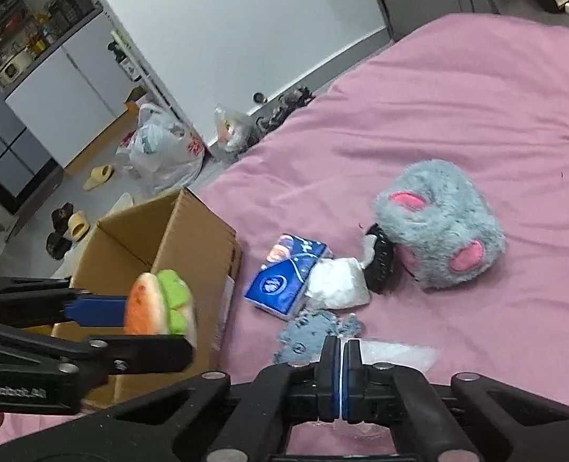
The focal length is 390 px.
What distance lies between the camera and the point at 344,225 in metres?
0.358

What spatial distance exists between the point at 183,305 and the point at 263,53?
1.365m

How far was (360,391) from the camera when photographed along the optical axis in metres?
0.092

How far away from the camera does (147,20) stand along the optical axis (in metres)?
1.124

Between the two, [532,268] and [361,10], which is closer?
[532,268]

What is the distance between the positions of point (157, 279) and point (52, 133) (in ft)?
8.240

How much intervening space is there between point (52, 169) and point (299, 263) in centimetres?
303.8

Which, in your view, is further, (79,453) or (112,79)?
(112,79)

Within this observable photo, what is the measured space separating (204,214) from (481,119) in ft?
0.946

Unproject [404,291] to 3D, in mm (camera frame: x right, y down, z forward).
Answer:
(90, 46, 285)

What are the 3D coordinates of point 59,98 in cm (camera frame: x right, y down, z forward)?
(-142.0, -82.3, 207.3)

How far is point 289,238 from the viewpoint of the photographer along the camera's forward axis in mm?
358

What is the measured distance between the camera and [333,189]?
0.397m

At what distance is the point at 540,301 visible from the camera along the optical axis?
0.719 feet

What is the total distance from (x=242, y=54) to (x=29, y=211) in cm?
213.3

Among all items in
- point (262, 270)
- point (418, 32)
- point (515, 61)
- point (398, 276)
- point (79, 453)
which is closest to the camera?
point (79, 453)

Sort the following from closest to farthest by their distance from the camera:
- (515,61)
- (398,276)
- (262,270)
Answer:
1. (398,276)
2. (262,270)
3. (515,61)

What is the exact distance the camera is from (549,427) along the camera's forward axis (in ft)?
0.175

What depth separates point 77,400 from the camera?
0.127 metres

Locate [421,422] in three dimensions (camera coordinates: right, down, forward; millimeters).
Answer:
(25, 36, 65)

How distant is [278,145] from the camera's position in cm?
48.9

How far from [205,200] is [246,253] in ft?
0.420

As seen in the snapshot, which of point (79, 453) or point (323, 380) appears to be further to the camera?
point (323, 380)
